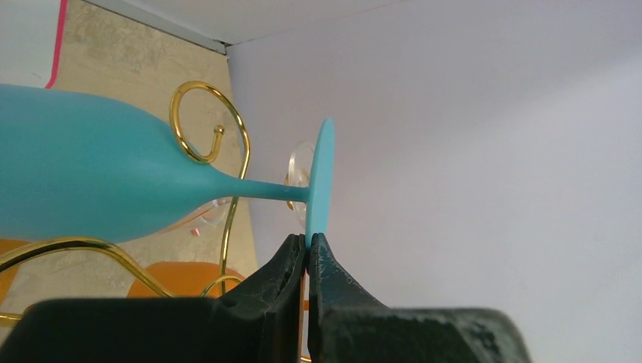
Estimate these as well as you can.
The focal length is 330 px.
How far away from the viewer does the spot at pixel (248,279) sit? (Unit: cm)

Roughly 8.9 cm.

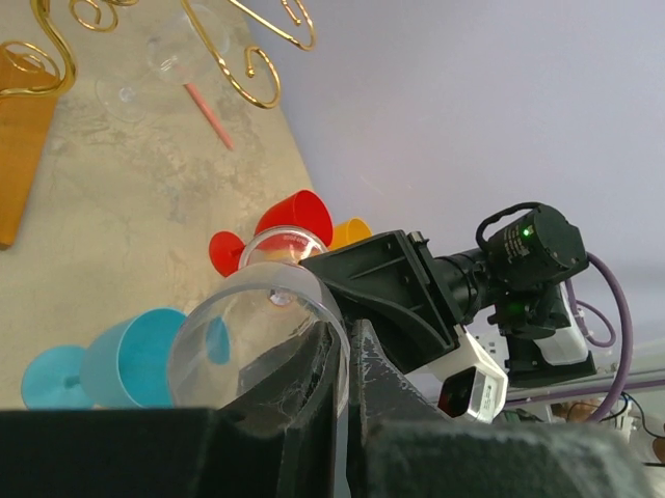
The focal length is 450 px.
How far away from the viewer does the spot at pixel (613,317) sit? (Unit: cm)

Roughly 79.7 cm.

